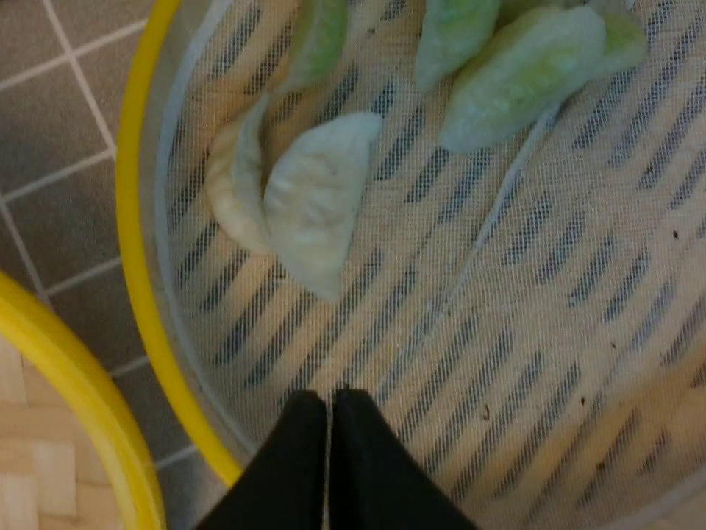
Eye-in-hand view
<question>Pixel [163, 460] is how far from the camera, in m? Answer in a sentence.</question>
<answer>The scene depth at pixel [163, 460] is 0.250 m.</answer>
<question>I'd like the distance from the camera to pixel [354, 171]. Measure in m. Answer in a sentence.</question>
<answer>Relative to the camera, pixel [354, 171] sits at a depth of 0.223 m.</answer>
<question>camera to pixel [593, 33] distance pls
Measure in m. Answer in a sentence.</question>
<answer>Looking through the camera, pixel [593, 33] is about 0.216 m away.</answer>
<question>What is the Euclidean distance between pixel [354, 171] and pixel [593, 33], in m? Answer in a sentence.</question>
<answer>Pixel [593, 33] lies at a distance from pixel [354, 171] of about 0.086 m.</answer>
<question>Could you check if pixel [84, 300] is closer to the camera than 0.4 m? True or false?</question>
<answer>True</answer>
